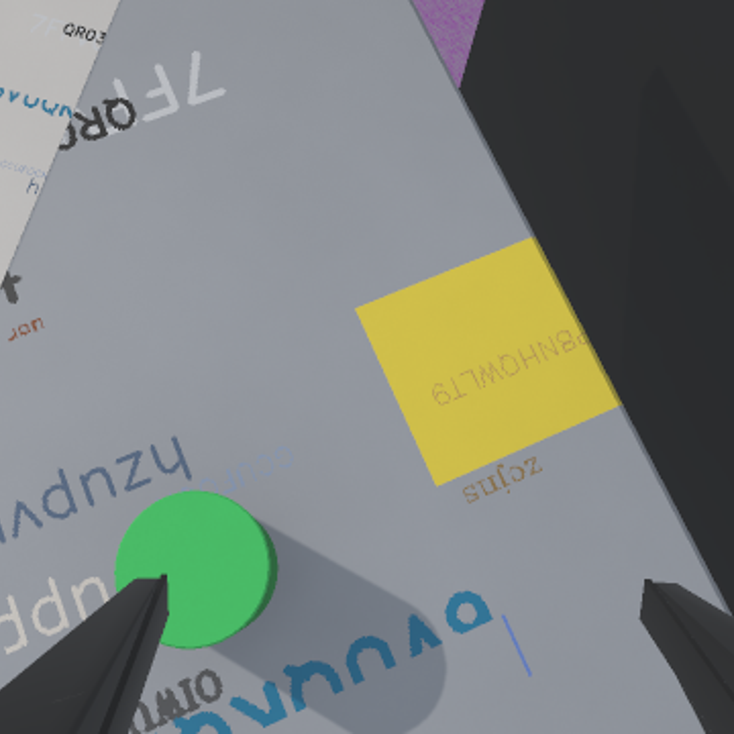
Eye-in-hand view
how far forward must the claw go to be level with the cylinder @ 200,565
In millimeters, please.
50 millimeters forward.
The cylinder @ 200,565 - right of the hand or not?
no
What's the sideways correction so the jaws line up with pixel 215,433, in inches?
Roughly 1.6 inches left.
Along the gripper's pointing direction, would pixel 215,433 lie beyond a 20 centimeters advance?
no
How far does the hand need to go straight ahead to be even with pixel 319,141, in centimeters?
13.7 centimeters.
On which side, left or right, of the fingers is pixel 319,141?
Should be left.
